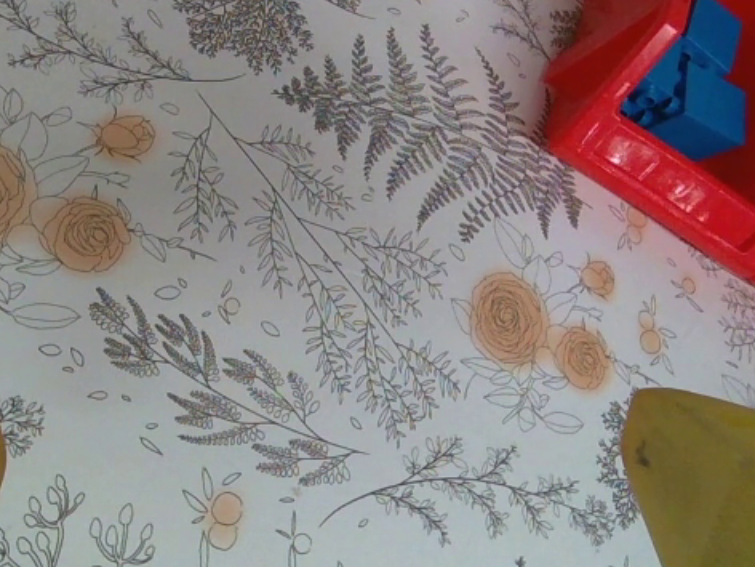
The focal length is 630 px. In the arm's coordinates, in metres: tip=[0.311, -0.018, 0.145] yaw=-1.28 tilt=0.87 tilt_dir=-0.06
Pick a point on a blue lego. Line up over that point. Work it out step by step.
Blue lego: at (712, 32)
Spot straight below the gripper: (165, 425)
Offset right in the image ≈ 0.260 m
Offset up in the image ≈ 0.187 m
Image right, in the arm's axes = (cos(yaw), sin(yaw)) = (cos(-1.28), sin(-1.28)) = (0.287, -0.958)
Image up, in the arm's axes = (-sin(yaw), cos(yaw)) = (0.958, 0.287)
Move = offset right · image right + offset up · image up = 0.260 · (0.287, -0.958) + 0.187 · (0.958, 0.287) = (0.254, -0.195) m
Target = tip + move = (0.311, -0.018) + (0.254, -0.195) = (0.565, -0.213) m
Length of the move = √(0.254² + (-0.195)²) = 0.320 m
Lined up before moving (within 0.02 m)? 0.320 ≥ 0.02, so no
